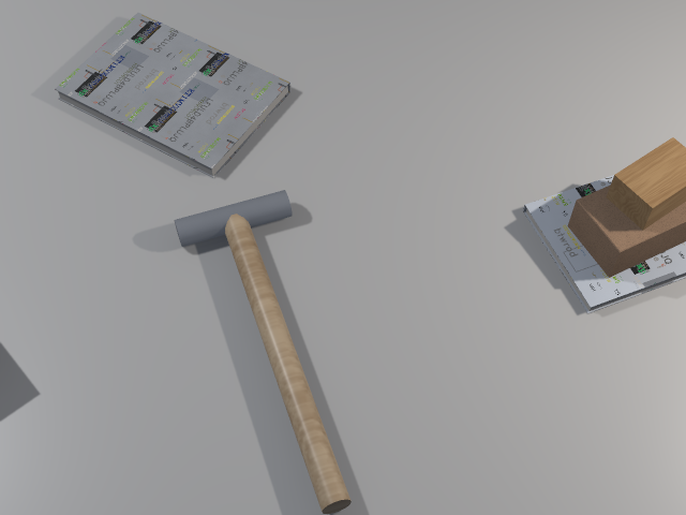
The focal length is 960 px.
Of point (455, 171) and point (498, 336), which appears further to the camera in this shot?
point (455, 171)

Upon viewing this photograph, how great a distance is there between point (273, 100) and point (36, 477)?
0.448 metres

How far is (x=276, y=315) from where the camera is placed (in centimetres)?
84.9

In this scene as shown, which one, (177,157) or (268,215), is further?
(177,157)

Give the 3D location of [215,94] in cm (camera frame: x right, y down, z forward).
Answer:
(-13.4, -17.2, 101.2)

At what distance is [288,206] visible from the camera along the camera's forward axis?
92.2 centimetres

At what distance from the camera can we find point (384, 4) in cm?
111.5

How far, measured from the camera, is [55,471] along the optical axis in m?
0.793

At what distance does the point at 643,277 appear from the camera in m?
0.888

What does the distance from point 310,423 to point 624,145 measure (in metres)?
0.456

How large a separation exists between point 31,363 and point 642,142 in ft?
2.110

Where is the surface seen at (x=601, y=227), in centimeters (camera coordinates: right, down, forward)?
(23.5, -2.7, 86.7)

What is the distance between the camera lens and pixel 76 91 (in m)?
1.014

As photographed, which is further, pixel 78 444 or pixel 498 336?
pixel 498 336

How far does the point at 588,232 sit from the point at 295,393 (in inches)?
12.30

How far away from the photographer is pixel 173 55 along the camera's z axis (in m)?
1.045

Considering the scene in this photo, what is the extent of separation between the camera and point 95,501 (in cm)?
77.9

